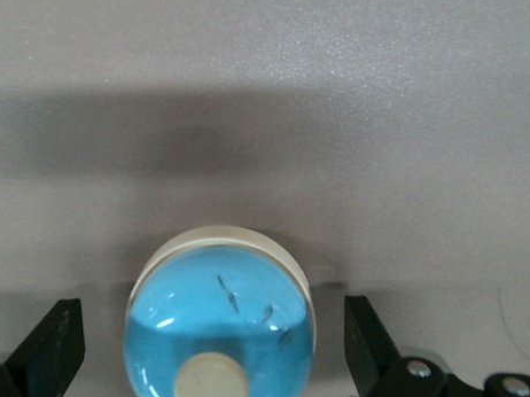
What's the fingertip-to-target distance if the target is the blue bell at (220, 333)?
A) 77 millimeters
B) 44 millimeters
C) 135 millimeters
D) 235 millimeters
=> B)
